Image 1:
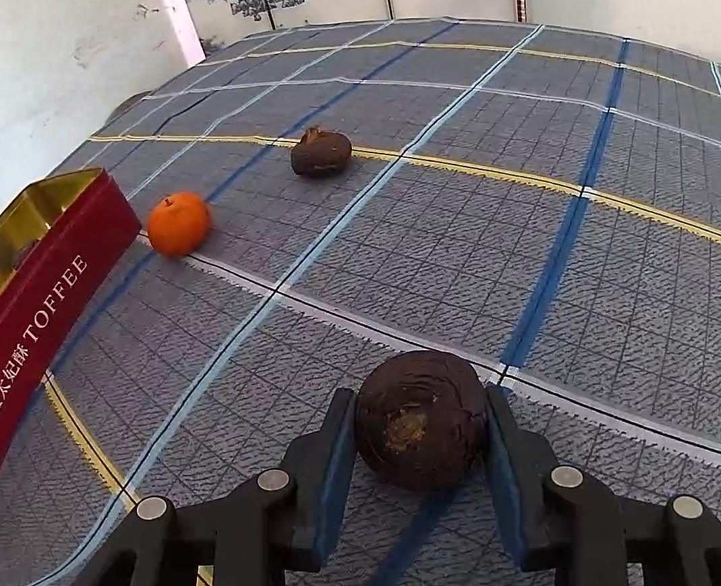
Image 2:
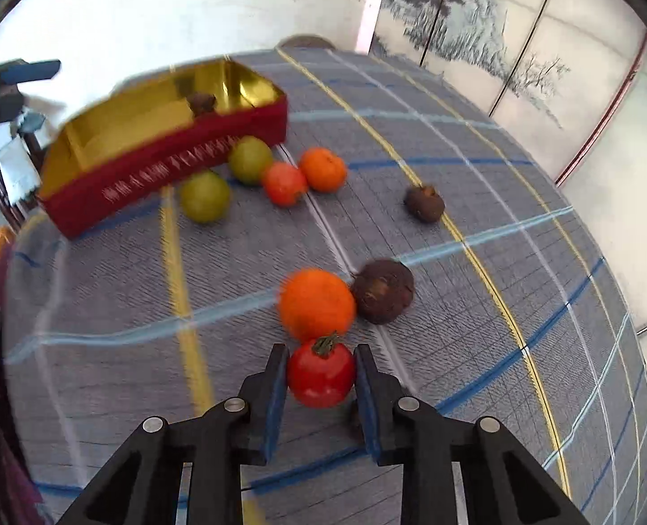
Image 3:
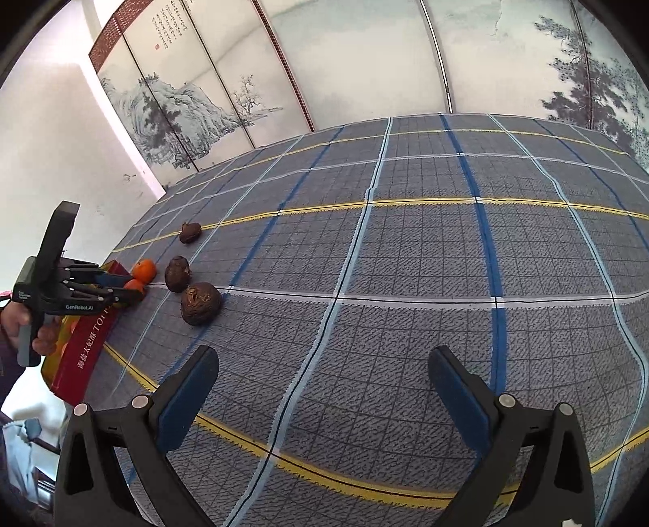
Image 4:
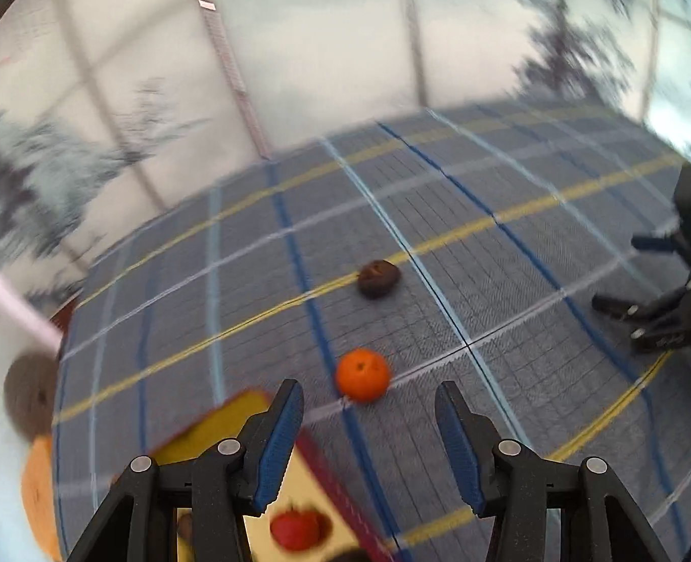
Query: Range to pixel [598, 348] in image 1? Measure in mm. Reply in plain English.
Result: I'd estimate 126 mm.
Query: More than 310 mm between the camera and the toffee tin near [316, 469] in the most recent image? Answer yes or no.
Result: No
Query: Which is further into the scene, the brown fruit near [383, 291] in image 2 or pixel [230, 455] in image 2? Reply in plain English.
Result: It would be the brown fruit near [383, 291] in image 2.
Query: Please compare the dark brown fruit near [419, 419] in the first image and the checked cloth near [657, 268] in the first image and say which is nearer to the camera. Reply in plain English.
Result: The dark brown fruit, I think.
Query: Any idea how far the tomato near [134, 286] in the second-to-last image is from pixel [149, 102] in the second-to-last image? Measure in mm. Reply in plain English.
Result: It's about 1536 mm.
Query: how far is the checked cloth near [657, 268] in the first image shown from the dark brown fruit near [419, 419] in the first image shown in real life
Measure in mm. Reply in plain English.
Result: Around 123 mm.
